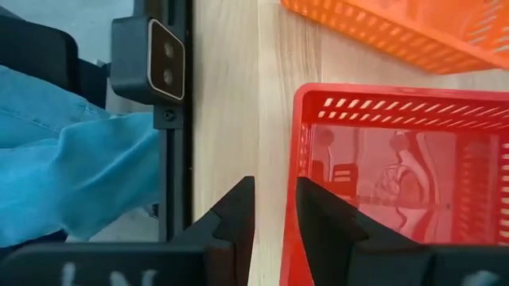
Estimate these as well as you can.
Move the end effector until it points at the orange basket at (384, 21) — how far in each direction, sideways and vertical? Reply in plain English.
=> Slide 61 millimeters to the right and 70 millimeters up.
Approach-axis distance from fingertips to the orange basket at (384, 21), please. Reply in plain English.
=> Close to 59 millimeters.
